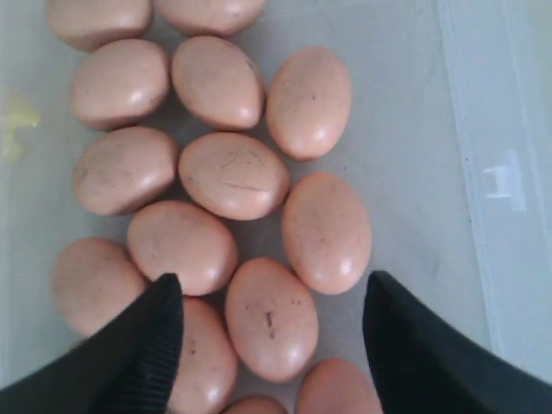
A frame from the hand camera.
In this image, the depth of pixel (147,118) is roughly 22.5 cm.
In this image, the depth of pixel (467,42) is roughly 24.8 cm.
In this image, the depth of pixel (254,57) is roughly 25.4 cm.
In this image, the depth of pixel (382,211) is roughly 23.9 cm.
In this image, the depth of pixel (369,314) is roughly 11.4 cm.
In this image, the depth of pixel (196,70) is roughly 20.9 cm.
